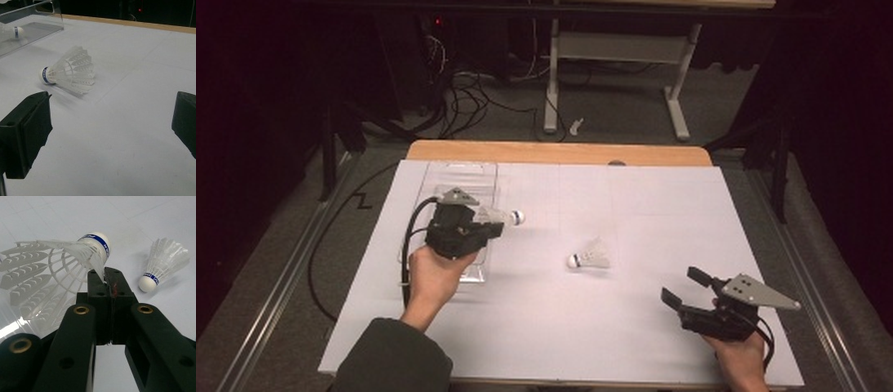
less depth (the surface at (x=143, y=236) vs the surface at (x=175, y=299)) ... surface at (x=175, y=299)
less depth (the surface at (x=115, y=227) vs the surface at (x=166, y=297)) ... surface at (x=166, y=297)
the surface at (x=31, y=223) depth from viewpoint (cm) ... 29.1
the surface at (x=187, y=300) depth estimate (cm) ... 28.3
depth at the surface at (x=71, y=214) (cm) ... 32.3
line length the surface at (x=175, y=299) to the surface at (x=31, y=223) (cm) ... 26.5
